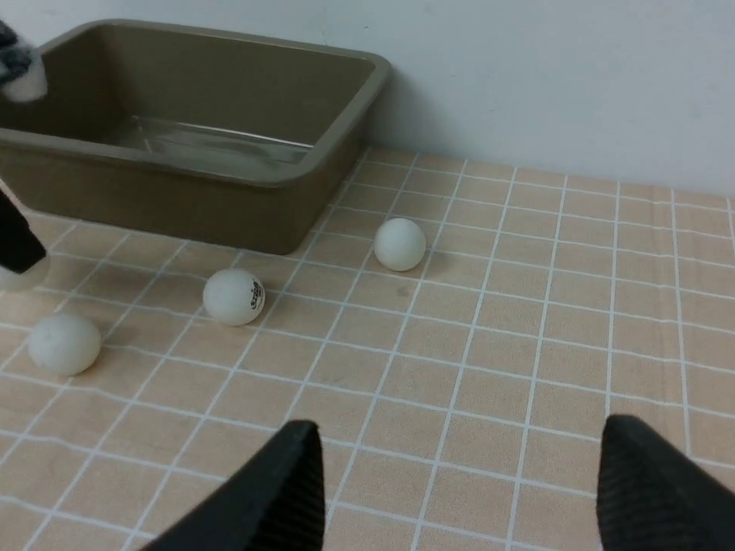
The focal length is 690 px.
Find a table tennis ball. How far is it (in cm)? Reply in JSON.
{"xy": [66, 337], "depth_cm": 43.2}
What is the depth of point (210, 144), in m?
0.665
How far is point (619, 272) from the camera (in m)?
0.541
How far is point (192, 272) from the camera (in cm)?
52.4
